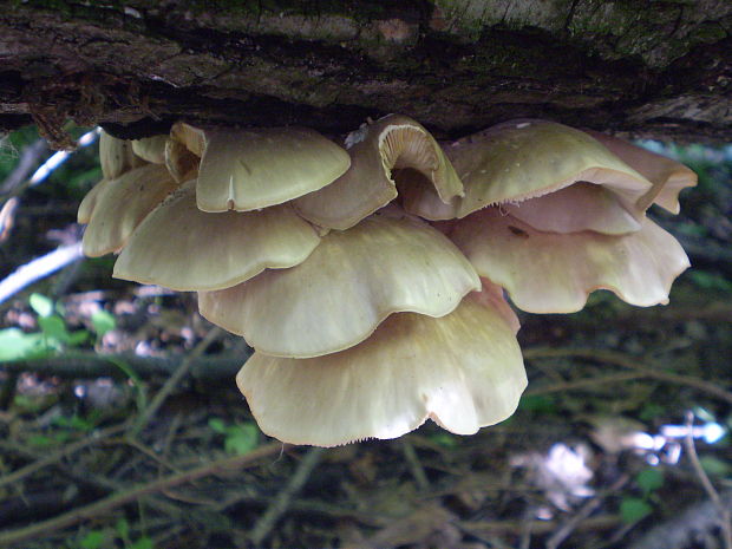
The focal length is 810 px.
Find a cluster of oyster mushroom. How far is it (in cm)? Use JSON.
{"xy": [386, 256], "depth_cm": 25.7}
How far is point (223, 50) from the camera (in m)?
0.23
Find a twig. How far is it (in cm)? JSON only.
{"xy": [174, 381], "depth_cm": 51.3}
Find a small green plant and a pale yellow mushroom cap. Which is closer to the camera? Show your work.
Small green plant: at (646, 498), depth ~ 48.3 cm
Pale yellow mushroom cap: at (392, 381), depth ~ 26.3 cm
Depths: 26.3 < 48.3
Closer: pale yellow mushroom cap
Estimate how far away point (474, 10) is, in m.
0.23
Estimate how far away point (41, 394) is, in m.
0.54
